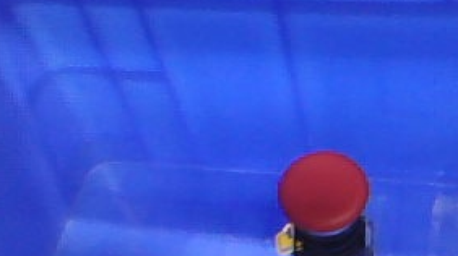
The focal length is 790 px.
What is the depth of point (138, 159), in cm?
43.4
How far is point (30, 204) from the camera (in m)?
0.388
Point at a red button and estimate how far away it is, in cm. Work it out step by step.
Position in the image: (324, 188)
Edges: (280, 192), (367, 192)
Apparent size = 367 - 280 = 87 px
Physical size ≈ 3.6 cm
Distance = focal length * physical size / apparent size = 790 * 3.6 / 87 = 32.7 cm
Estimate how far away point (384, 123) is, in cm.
36.8
